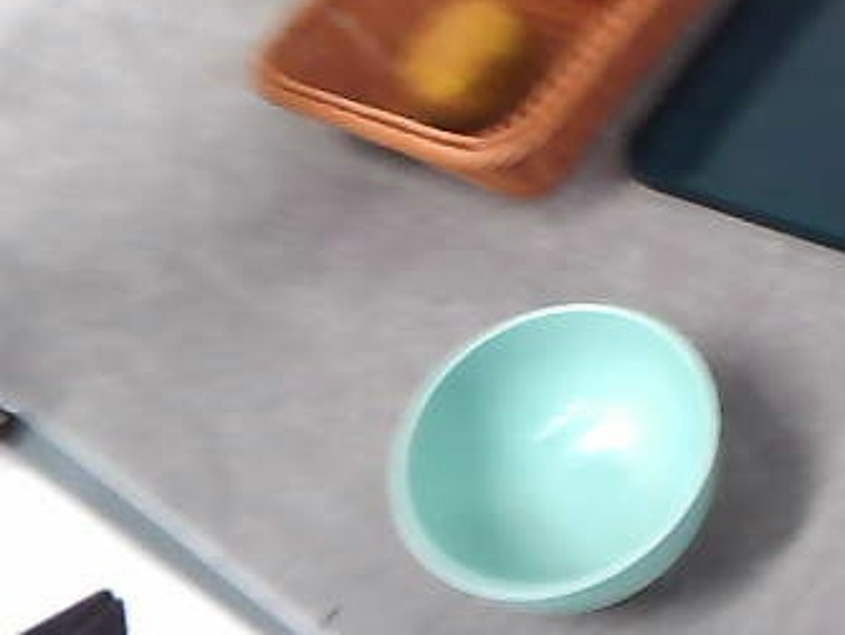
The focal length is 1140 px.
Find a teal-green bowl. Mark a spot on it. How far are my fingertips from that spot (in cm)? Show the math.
Where the fingertips would meet: pixel (555, 622), depth ≈ 12.3 cm
Teal-green bowl: pixel (557, 451), depth ≈ 44.7 cm
Forward = object depth - fingertip depth = 44.7 - 12.3 = 32.4 cm
Right of the fingertips ≈ 0.4 cm
Down from the fingertips ≈ 1.1 cm
Straight-line distance = sqrt(forward^2 + right^2 + down^2) = sqrt(32.4^2 + 0.4^2 + 1.1^2) = 32.4 cm
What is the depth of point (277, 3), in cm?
72.9
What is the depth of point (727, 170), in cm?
51.9
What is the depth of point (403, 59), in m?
0.636
